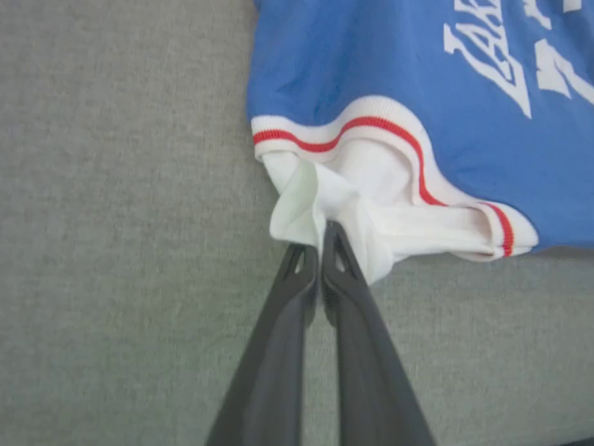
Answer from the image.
### How far does point x=376, y=18 lie from the point of view of this shot, in m?
0.144 m.

### Determine whether point x=227, y=293 or the point located at x=347, y=202 is closer to the camera.
The point located at x=347, y=202.

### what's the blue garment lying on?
It's on a plain greyish surface that looks woven.

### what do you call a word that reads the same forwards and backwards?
That's a palindrome, like "level".

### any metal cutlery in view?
No, there's no cutlery in view.

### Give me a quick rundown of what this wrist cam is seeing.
Two dark gripper fingers come up from the bottom of the frame, with a bunched bit of white fabric at their tips. The fabric is part of a blue garment with white lettering and red-and-white trim. It's all over a plain greyish woven-looking surface.

